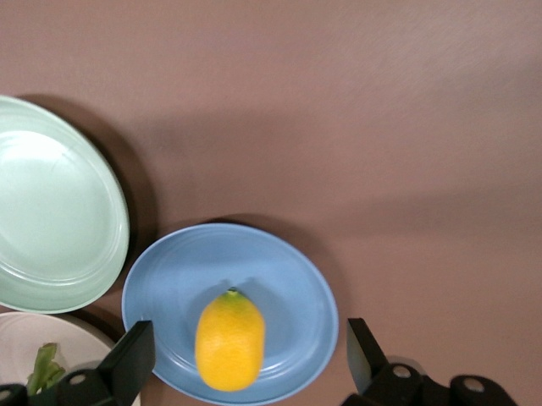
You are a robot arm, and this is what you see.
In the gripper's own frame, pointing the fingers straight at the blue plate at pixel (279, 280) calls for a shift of 1.8 centimeters to the right and 2.5 centimeters down.
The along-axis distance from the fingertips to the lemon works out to 9.1 centimeters.
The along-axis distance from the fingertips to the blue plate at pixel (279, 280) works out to 13.2 centimeters.
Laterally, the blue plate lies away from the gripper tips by 1.8 centimeters to the right.
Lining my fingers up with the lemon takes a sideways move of 2.3 centimeters to the left.
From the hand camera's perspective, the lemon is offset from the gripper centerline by 6.1 centimeters down.
